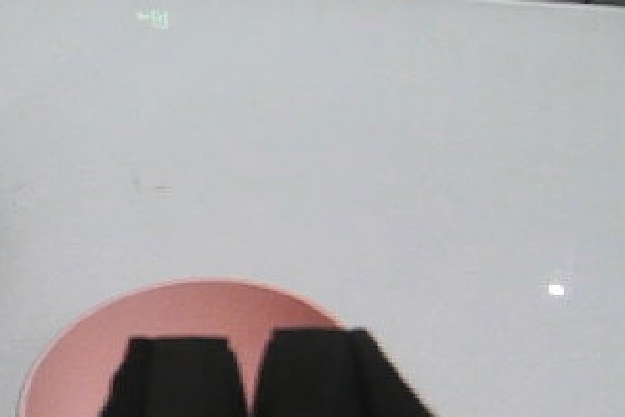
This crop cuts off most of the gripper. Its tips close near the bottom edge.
The lateral move that lines the hand up with the pink bowl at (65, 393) is seven centimetres left.
In the pointing direction, the distance still to close between the jaws and the pink bowl is twenty-two centimetres.
